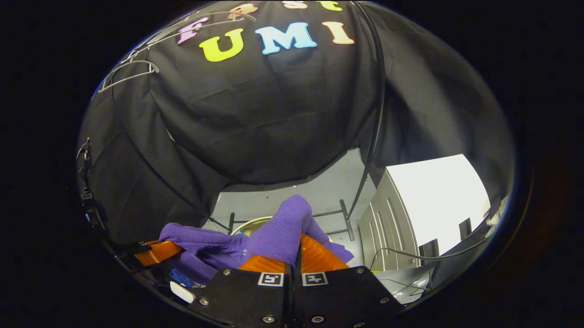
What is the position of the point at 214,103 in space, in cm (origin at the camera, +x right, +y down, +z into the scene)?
(-55.7, -52.0, 84.2)

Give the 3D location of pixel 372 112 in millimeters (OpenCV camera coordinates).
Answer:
(696, -545, 1055)

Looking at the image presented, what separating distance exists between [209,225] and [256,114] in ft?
3.52

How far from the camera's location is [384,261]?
0.37 meters

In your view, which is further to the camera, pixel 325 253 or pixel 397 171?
pixel 397 171

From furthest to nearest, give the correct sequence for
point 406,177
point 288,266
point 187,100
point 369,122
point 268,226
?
1. point 369,122
2. point 187,100
3. point 406,177
4. point 268,226
5. point 288,266

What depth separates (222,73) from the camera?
2.354ft

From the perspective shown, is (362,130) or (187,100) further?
(362,130)

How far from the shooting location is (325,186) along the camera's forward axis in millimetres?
1126

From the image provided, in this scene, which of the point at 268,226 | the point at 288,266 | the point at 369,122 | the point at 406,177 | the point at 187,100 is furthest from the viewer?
the point at 369,122

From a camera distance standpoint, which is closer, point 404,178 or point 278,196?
point 404,178

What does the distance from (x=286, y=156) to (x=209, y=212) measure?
2.853 ft

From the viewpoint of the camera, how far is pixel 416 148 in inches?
26.12

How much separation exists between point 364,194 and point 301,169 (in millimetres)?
555

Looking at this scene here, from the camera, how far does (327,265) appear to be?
7.8 centimetres

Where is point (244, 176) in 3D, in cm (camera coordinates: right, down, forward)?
(-42.2, 9.1, 124.8)

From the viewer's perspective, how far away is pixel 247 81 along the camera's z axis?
793mm

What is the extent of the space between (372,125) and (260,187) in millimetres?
1167

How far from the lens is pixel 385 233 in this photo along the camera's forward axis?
0.42 meters

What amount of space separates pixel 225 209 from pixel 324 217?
0.81m

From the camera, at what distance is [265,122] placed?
38.84 inches

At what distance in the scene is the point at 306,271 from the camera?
7.3cm

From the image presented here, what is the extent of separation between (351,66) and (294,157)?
3.156 ft
